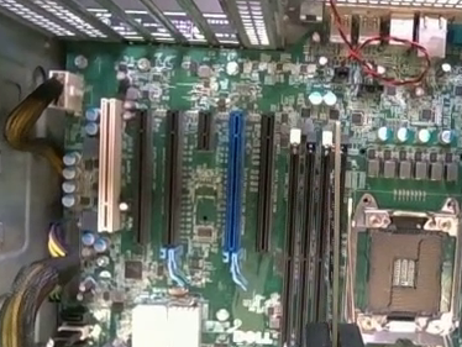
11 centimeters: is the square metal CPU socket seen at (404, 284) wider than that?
nope

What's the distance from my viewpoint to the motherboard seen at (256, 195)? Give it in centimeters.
32.1

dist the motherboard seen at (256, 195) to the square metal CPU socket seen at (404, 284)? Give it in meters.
0.115

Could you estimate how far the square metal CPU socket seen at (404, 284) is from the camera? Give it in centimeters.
32.5

